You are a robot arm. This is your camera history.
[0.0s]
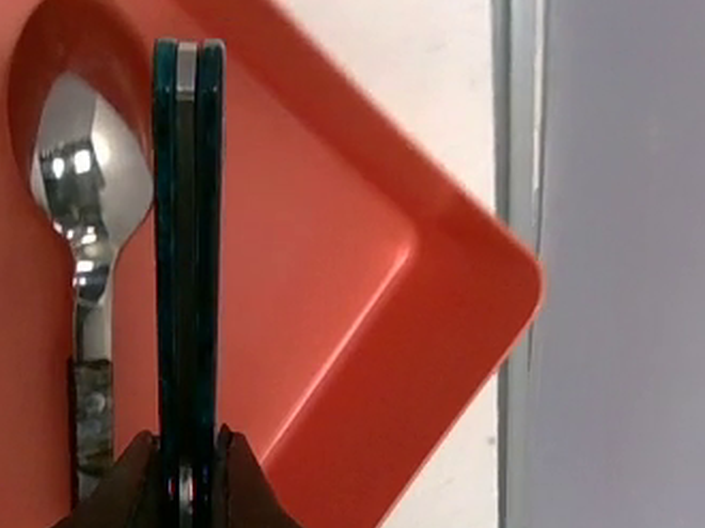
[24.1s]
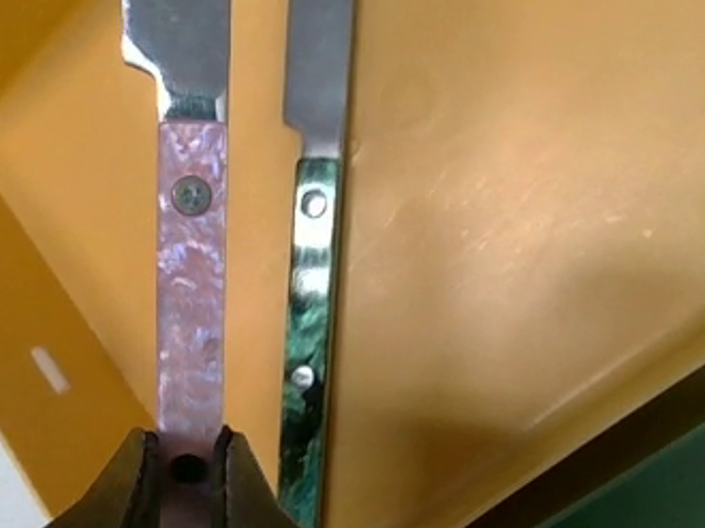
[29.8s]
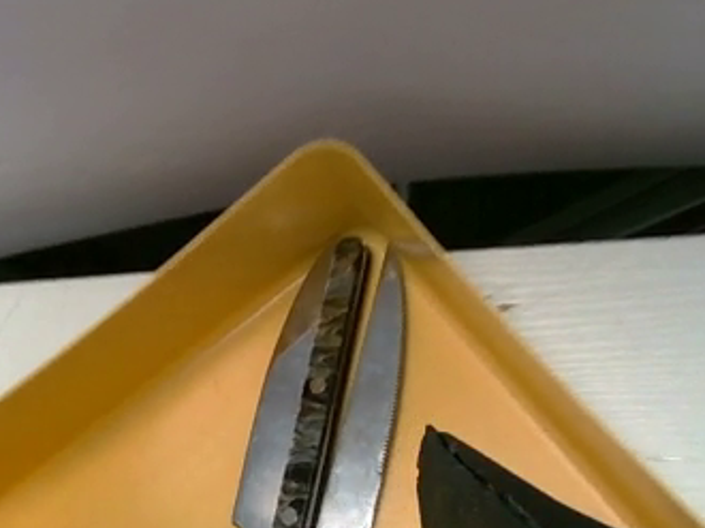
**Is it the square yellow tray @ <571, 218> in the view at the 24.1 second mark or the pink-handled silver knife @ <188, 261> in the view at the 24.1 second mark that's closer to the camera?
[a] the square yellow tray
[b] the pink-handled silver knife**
b

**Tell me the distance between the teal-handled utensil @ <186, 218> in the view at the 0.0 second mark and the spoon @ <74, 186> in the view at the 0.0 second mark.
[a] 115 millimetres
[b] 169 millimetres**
a

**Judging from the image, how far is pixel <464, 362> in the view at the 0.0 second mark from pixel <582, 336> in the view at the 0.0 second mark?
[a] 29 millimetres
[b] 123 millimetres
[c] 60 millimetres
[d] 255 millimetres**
b

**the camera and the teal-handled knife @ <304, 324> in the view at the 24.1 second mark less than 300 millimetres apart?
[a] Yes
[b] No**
a

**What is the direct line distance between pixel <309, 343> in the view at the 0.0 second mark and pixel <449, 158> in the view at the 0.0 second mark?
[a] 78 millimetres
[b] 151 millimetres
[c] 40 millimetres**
a

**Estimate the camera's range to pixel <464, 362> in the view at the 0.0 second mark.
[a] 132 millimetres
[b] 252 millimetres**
b

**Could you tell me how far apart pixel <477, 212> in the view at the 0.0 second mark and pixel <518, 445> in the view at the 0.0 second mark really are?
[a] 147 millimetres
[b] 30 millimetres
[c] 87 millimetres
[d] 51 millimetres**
a

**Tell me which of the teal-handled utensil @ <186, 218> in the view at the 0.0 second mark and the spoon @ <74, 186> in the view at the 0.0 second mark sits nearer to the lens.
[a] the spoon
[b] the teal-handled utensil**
b

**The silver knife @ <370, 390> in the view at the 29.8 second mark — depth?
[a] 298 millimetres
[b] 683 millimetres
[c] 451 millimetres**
a

